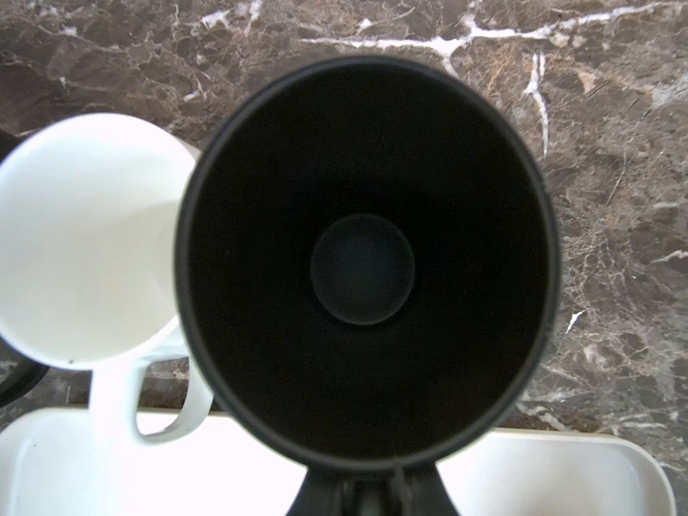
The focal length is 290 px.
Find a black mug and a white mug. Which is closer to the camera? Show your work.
Black mug: pixel (369, 244), depth ~ 16.0 cm
White mug: pixel (76, 213), depth ~ 11.9 cm
Comparison: 11.9 < 16.0
Answer: white mug
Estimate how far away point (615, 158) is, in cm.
19.9
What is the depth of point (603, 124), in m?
0.202
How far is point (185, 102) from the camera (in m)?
0.193
